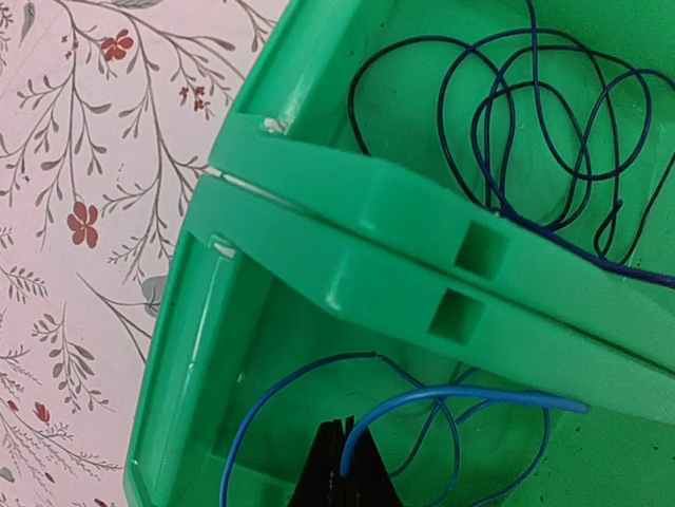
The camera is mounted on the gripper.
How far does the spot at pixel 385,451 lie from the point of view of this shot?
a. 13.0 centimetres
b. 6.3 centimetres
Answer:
a. 13.0 centimetres
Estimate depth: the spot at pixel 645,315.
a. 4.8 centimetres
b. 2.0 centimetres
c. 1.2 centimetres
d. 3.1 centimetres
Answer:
a. 4.8 centimetres
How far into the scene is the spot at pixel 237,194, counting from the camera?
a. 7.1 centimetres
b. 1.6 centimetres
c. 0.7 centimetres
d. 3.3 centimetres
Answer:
a. 7.1 centimetres
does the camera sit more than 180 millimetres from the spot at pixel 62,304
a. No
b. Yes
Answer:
a. No
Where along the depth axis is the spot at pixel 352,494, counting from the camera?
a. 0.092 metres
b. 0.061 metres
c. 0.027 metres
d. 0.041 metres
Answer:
b. 0.061 metres
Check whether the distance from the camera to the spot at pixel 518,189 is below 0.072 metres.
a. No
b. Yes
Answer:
a. No
